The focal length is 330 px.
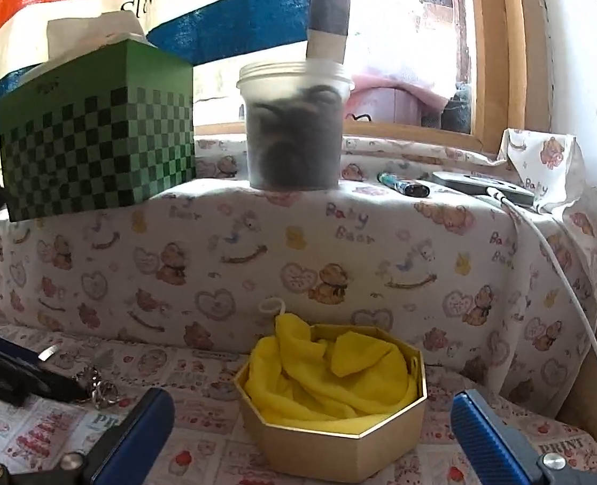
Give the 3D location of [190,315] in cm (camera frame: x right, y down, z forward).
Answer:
(-9.6, 6.2, 27.3)

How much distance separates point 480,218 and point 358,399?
0.161 meters

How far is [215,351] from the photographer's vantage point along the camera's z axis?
282 millimetres

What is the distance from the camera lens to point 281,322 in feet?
0.751

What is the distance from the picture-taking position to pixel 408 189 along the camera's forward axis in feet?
0.797

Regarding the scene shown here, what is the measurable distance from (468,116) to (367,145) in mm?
168

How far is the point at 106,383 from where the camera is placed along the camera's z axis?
8.93 inches

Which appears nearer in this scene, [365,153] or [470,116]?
[365,153]

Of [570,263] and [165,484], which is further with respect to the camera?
[570,263]

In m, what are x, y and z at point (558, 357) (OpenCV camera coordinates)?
(0.267, 0.106, 0.242)

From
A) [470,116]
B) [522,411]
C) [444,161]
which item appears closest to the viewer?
[522,411]

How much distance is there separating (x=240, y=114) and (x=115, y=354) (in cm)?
30.4

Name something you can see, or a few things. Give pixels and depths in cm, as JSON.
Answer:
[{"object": "yellow-lined octagonal box", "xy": [343, 449], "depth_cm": 13.7}]

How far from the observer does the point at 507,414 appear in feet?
0.678

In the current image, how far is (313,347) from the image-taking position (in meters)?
0.229

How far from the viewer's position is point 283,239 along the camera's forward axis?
24.4 centimetres

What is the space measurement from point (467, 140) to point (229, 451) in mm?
407

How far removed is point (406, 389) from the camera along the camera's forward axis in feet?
0.630
